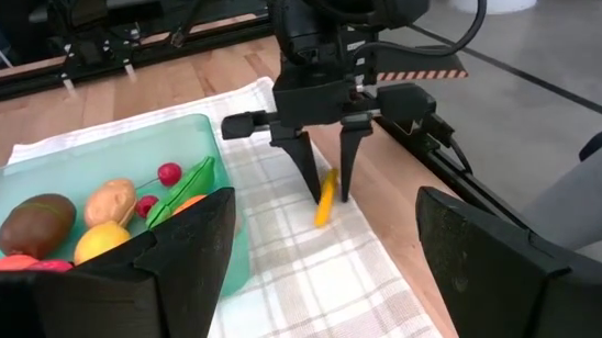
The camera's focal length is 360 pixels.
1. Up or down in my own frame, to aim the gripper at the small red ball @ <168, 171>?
down
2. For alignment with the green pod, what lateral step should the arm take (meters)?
0.109 metres to the left
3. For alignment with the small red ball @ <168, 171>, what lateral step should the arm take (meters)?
0.148 metres to the left
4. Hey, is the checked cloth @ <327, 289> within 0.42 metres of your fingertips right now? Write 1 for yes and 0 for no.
1
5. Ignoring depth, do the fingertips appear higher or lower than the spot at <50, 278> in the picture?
higher
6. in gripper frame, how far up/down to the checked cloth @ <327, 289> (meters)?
0.143 metres down
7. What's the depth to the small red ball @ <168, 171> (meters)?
0.383 metres
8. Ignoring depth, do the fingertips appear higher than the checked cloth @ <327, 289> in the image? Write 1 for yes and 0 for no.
1
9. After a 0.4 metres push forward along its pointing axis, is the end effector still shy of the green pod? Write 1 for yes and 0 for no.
0
